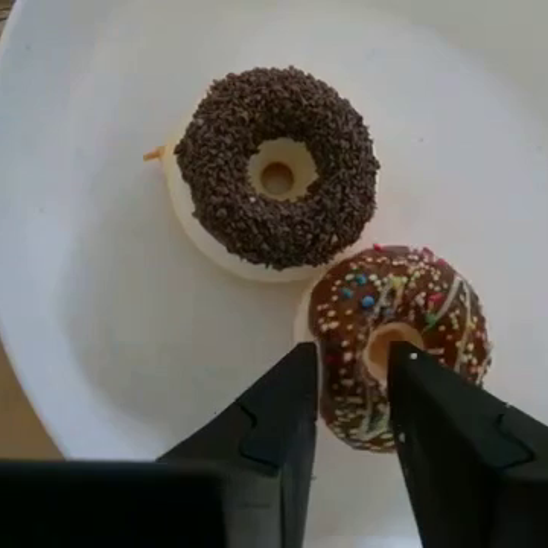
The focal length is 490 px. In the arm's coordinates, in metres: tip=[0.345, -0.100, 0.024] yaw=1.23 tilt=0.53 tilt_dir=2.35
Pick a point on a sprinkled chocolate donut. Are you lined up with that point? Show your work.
Sprinkled chocolate donut: at (433, 299)
Going straight down, the gripper lands at: (339, 365)
Offset right in the image: about 0.018 m
Offset up in the image: about 0.014 m
Image right, in the arm's axes = (cos(yaw), sin(yaw)) = (cos(1.23), sin(1.23)) = (0.334, 0.942)
Image up, in the arm's axes = (-sin(yaw), cos(yaw)) = (-0.942, 0.334)
Move = offset right * image right + offset up * image up = 0.018 * (0.334, 0.942) + 0.014 * (-0.942, 0.334) = (-0.007, 0.022) m
Goal = tip + move = (0.345, -0.100) + (-0.007, 0.022) = (0.338, -0.078) m
Distance to move = sqrt((-0.007)^2 + 0.022^2) = 0.023 m
Lined up (within 0.02 m)? 0.023 >= 0.02, so no
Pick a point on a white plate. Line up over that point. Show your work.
White plate: at (76, 229)
Going straight down, the gripper lands at: (339, 365)
Offset right in the image: about -0.058 m
Offset up in the image: about 0.031 m
Image right, in the arm's axes = (cos(yaw), sin(yaw)) = (cos(1.23), sin(1.23)) = (0.334, 0.942)
Image up, in the arm's axes = (-sin(yaw), cos(yaw)) = (-0.942, 0.334)
Move = offset right * image right + offset up * image up = -0.058 * (0.334, 0.942) + 0.031 * (-0.942, 0.334) = (-0.049, -0.044) m
Goal = tip + move = (0.345, -0.100) + (-0.049, -0.044) = (0.296, -0.144) m
Distance to move = sqrt((-0.049)^2 + (-0.044)^2) = 0.066 m
Lined up already (within 0.02 m)? 0.066 >= 0.02, so no
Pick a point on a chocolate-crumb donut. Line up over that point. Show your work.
Chocolate-crumb donut: at (276, 168)
Going straight down, the gripper lands at: (339, 365)
Offset right in the image: about -0.014 m
Offset up in the image: about 0.044 m
Image right, in the arm's axes = (cos(yaw), sin(yaw)) = (cos(1.23), sin(1.23)) = (0.334, 0.942)
Image up, in the arm's axes = (-sin(yaw), cos(yaw)) = (-0.942, 0.334)
Move = offset right * image right + offset up * image up = -0.014 * (0.334, 0.942) + 0.044 * (-0.942, 0.334) = (-0.046, 0.002) m
Goal = tip + move = (0.345, -0.100) + (-0.046, 0.002) = (0.299, -0.098) m
Distance to move = sqrt((-0.046)^2 + 0.002^2) = 0.046 m
Lined up already (within 0.02 m)? 0.046 >= 0.02, so no
